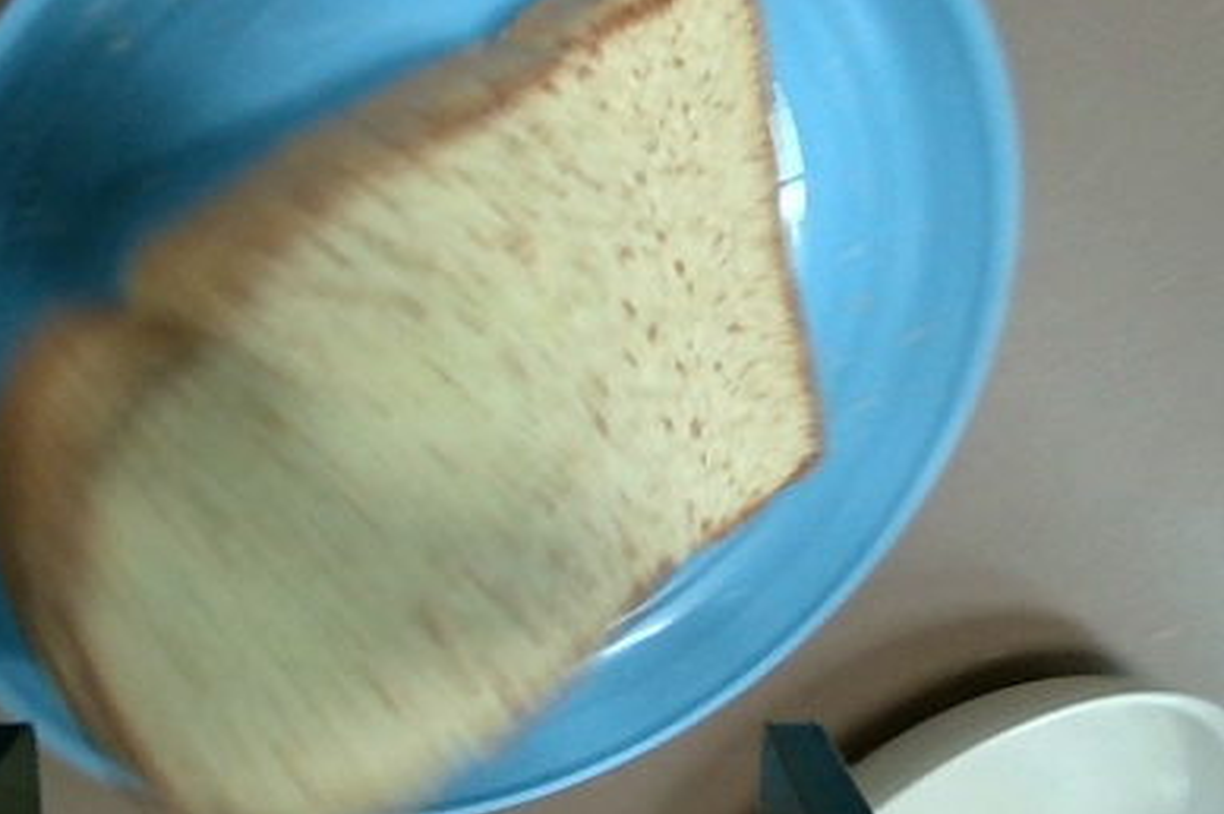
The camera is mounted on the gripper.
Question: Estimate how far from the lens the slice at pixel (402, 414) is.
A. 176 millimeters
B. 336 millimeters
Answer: A. 176 millimeters

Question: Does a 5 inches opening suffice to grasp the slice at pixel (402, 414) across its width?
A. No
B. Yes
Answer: B. Yes

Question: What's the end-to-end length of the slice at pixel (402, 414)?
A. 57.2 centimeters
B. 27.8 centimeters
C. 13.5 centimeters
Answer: C. 13.5 centimeters

